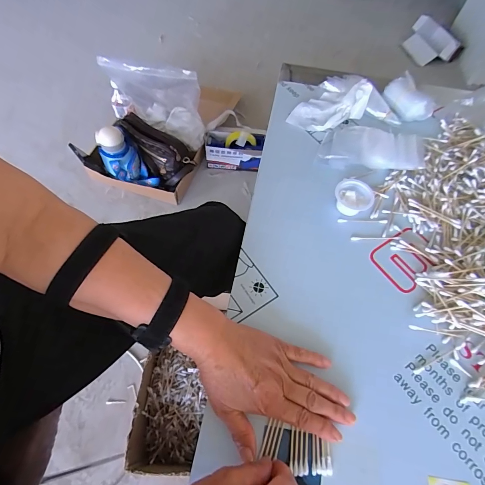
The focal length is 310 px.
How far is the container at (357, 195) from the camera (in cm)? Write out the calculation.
Edge pixels: (335, 196), (375, 196)
Real size ≈ 5.9 cm
Apparent size = 375 - 335 = 40 px
Distance from the camera = focal length * real size / apparent size = 310 * 5.9 / 40 = 45.7 cm
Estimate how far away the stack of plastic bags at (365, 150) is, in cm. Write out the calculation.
Edge pixels: (322, 142), (423, 154)
Real size ≈ 16.4 cm
Apparent size = sqrt((423 - 322)^2 + (154 - 142)^2) = 102 px
Distance from the camera = focal length * real size / apparent size = 310 * 16.4 / 102 = 49.8 cm
